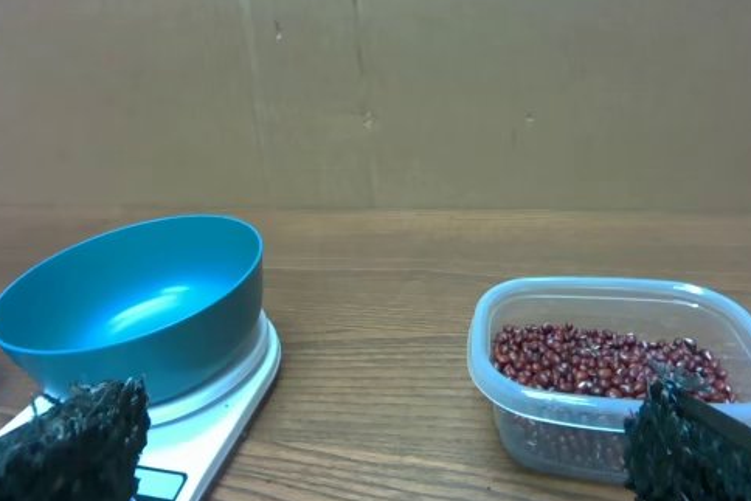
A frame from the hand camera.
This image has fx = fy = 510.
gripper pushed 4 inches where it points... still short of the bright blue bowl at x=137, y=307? Yes.
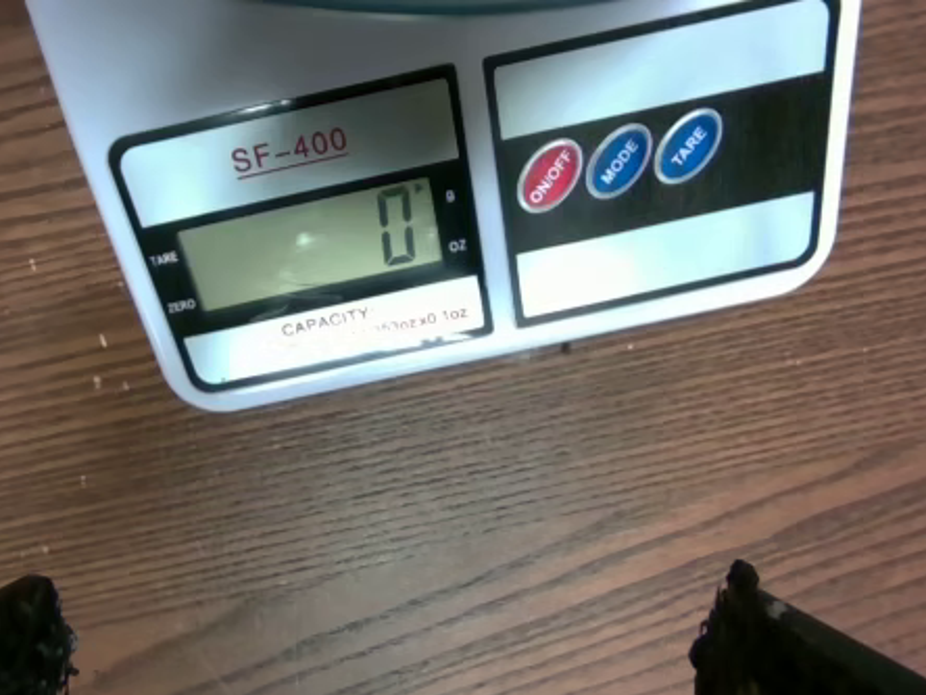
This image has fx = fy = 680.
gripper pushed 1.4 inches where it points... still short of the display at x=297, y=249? Yes.
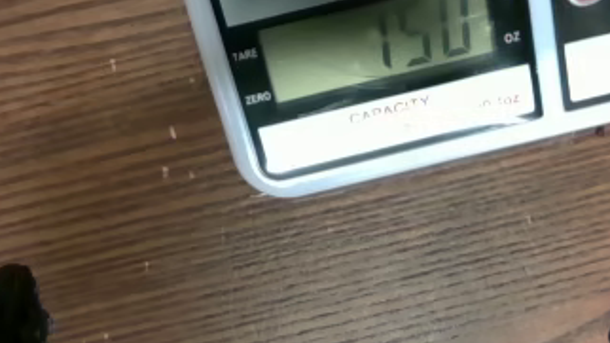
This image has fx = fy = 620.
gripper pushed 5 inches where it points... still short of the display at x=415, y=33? No.
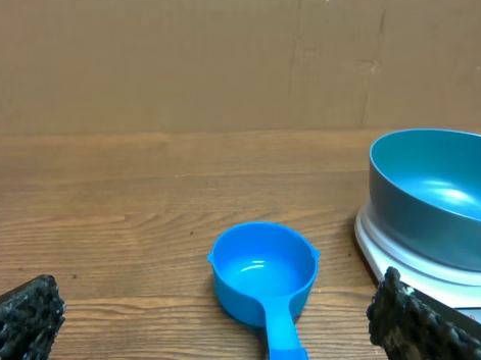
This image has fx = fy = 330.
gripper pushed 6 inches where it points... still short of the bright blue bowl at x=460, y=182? Yes.
